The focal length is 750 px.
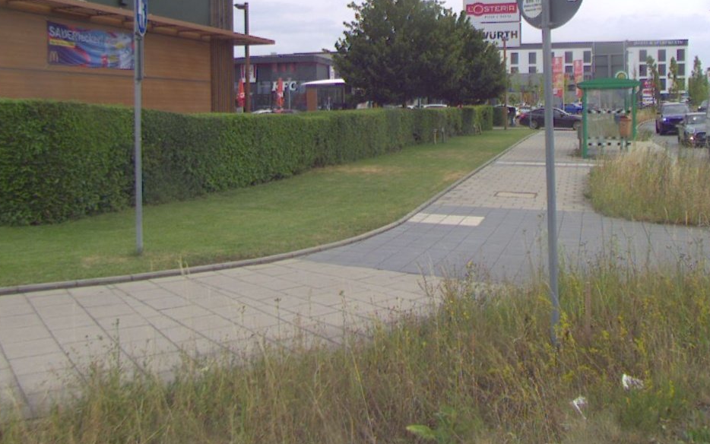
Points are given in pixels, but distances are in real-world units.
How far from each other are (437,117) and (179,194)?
20633 millimetres

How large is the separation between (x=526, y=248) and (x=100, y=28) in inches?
585

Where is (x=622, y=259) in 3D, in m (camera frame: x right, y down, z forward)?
(3.04, 0.40, 8.68)

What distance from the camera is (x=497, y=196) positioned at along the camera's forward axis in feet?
46.2

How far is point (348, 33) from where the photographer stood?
3014 centimetres

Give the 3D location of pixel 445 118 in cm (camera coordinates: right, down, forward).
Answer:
(416, -459, 3430)

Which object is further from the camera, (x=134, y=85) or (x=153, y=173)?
(x=134, y=85)

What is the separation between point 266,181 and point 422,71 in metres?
14.7

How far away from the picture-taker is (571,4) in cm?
511

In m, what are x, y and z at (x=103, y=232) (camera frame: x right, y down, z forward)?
(-3.28, 0.12, 9.91)

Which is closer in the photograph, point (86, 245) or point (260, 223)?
point (86, 245)

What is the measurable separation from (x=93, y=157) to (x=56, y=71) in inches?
329

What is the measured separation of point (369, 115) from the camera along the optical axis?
22.3m

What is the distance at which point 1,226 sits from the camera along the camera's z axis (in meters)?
10.3

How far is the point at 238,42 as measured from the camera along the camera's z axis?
28.4 m

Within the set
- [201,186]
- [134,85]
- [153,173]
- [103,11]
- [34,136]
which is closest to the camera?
[34,136]

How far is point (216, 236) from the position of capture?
31.1ft

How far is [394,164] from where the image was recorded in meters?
19.9

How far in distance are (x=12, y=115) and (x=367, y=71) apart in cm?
1988

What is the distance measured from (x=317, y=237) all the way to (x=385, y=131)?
15117mm

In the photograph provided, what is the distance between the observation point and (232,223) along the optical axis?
34.3 ft

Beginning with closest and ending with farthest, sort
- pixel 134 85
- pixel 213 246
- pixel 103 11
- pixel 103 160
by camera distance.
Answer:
pixel 213 246 → pixel 103 160 → pixel 103 11 → pixel 134 85
